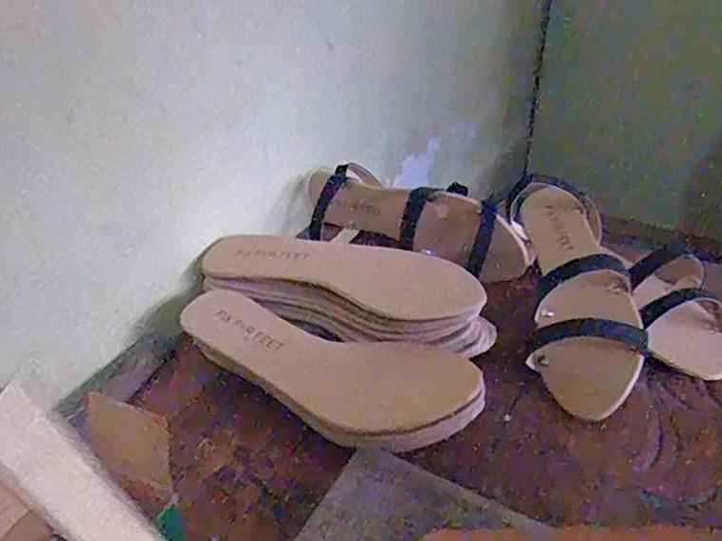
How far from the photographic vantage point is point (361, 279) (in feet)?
1.48

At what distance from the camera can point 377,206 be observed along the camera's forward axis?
1.861ft

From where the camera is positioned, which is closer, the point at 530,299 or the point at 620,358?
the point at 620,358

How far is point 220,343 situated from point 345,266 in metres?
0.11

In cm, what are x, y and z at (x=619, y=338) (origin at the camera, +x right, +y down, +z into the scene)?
(18.4, 4.8, 42.0)

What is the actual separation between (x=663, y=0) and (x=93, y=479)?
14.08 inches

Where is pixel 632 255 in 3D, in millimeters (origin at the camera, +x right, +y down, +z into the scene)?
(270, -15, 585)

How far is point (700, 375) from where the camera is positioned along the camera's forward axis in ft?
1.41

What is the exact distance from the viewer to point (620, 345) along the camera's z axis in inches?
16.55

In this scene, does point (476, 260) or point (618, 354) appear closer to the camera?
point (618, 354)

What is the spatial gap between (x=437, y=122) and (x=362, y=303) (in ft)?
1.84

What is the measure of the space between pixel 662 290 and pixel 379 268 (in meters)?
0.26

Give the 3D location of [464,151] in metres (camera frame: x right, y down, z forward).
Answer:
(0.168, -0.193, 0.970)

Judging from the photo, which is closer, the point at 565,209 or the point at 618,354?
the point at 618,354

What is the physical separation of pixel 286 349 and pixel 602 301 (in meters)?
0.24

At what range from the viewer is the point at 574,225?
53.5 centimetres

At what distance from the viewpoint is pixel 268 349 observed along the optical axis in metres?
0.44

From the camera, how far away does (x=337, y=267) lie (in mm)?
464

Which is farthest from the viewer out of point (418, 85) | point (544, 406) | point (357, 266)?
point (418, 85)

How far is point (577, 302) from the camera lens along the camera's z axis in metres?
0.46

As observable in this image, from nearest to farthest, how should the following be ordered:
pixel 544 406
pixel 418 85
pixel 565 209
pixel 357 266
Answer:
pixel 544 406, pixel 357 266, pixel 565 209, pixel 418 85

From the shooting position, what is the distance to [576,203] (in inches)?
20.35

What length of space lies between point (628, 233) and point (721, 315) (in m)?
0.13
